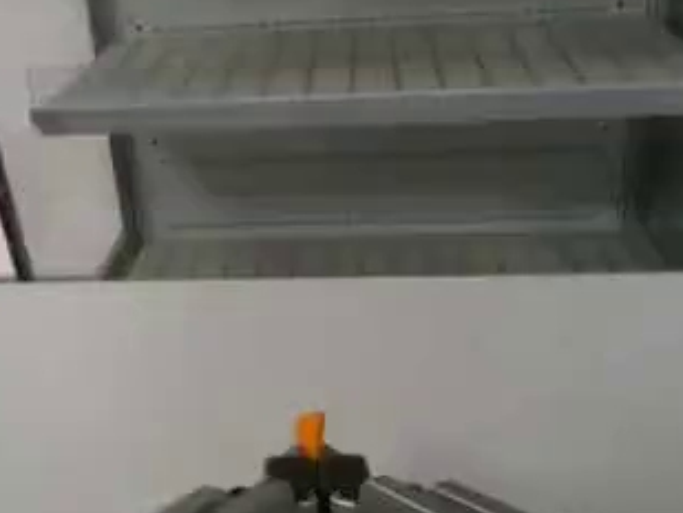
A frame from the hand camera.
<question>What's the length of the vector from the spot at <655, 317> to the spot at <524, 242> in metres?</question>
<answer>0.960</answer>
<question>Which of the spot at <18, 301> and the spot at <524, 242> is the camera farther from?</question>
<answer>spot at <524, 242></answer>
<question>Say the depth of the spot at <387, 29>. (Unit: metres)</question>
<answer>1.192</answer>
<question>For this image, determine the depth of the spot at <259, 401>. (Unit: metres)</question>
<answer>0.319</answer>
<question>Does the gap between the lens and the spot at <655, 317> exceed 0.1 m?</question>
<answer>Yes</answer>
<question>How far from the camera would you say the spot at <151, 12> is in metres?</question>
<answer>1.248</answer>
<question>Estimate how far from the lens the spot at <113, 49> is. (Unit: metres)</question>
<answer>1.195</answer>
